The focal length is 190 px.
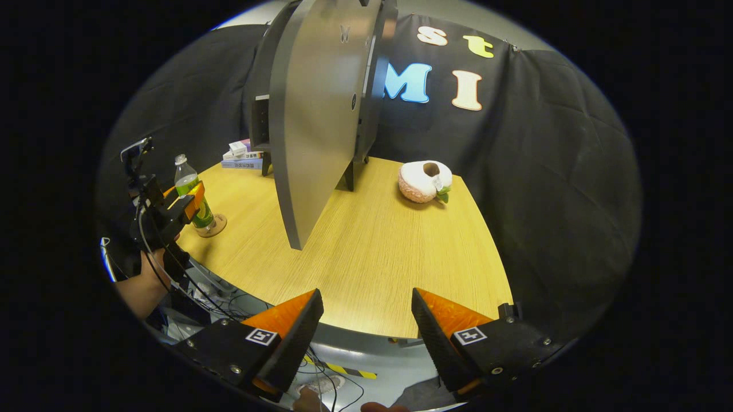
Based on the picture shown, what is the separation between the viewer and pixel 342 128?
0.959 ft

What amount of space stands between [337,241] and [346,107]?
30.4 cm

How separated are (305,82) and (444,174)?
49.8 cm

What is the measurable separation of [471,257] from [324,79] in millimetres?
485

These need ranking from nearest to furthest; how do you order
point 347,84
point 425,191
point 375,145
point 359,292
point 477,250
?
1. point 347,84
2. point 359,292
3. point 477,250
4. point 425,191
5. point 375,145

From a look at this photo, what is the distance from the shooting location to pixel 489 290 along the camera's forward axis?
30.2cm

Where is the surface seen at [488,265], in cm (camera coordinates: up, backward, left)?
(-15.5, -36.3, -30.2)

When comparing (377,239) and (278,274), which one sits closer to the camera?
(278,274)

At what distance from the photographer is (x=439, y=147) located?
826 millimetres

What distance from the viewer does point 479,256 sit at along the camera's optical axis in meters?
0.39

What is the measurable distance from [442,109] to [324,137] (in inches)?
31.58

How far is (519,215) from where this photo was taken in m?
0.60

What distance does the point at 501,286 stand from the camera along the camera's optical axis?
308 millimetres

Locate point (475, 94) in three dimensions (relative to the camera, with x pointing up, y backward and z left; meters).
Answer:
(0.676, -0.630, -0.554)

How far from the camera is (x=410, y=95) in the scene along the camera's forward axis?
2.356 feet

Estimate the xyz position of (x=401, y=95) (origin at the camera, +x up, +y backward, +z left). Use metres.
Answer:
(0.646, -0.725, -0.167)

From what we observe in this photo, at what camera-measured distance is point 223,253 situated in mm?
297

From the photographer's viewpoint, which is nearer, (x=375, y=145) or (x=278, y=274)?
(x=278, y=274)

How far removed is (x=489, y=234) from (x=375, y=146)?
705mm

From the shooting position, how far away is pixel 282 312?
97 millimetres

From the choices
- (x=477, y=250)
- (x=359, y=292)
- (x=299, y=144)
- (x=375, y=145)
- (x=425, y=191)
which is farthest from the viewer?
(x=375, y=145)

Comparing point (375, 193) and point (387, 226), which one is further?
point (375, 193)

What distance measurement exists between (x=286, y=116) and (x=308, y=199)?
12.2cm
